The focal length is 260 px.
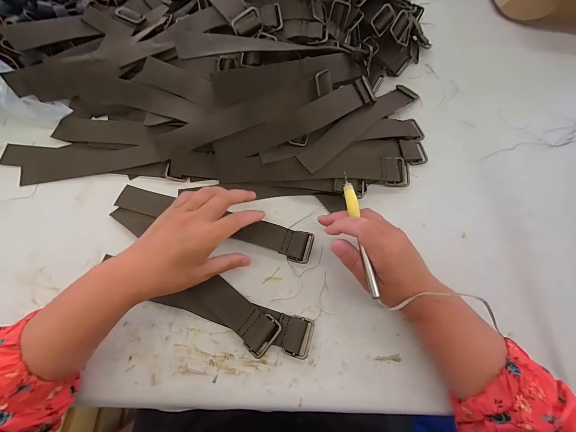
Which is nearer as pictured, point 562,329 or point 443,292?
point 443,292

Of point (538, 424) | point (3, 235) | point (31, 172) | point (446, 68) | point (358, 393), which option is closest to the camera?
point (538, 424)

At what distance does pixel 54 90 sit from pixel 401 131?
52.2cm

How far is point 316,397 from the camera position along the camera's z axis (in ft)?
0.938

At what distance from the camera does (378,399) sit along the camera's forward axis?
289mm

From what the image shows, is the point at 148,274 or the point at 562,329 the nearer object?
the point at 148,274

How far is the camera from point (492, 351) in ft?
0.852

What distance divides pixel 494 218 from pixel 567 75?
0.366 m

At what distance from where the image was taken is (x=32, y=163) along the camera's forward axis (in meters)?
0.386

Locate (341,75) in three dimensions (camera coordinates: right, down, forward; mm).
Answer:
(74, -195, 367)

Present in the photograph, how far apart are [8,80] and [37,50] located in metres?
0.070

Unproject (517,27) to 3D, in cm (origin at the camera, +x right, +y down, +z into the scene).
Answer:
(46.1, -37.7, 52.9)

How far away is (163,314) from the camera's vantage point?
0.313 metres

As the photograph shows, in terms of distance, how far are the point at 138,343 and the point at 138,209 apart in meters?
0.174

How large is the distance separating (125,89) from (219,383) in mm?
433

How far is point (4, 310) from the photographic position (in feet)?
1.001

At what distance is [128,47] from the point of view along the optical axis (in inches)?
17.39

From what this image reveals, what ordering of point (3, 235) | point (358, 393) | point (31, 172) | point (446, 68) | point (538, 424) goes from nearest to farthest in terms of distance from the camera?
1. point (538, 424)
2. point (358, 393)
3. point (3, 235)
4. point (31, 172)
5. point (446, 68)

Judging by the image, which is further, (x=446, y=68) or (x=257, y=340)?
(x=446, y=68)

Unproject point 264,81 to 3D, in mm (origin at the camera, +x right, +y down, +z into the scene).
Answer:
(-29, -169, 330)

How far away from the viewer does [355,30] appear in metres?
0.424

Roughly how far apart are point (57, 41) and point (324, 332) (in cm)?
58.6

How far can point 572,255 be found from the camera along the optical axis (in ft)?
1.124
